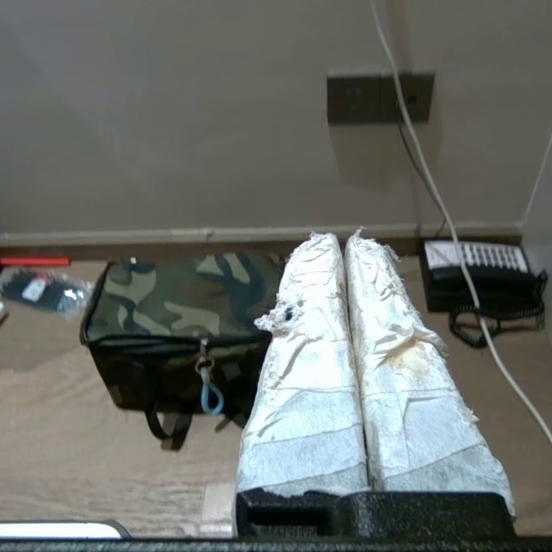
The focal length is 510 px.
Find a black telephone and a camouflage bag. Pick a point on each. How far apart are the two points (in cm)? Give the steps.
Black telephone: pixel (509, 285), depth: about 93.5 cm
Camouflage bag: pixel (176, 344), depth: about 75.2 cm
Offset in the image plane: about 58.1 cm
Depth offset = 93.5 - 75.2 = 18.3 cm
Total distance = sqrt(offset in the image plane^2 + depth offset^2) = sqrt(58.1^2 + 18.3^2) = 60.9 cm
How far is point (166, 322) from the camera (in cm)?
77.5
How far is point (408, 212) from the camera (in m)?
1.022
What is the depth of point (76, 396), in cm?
90.5
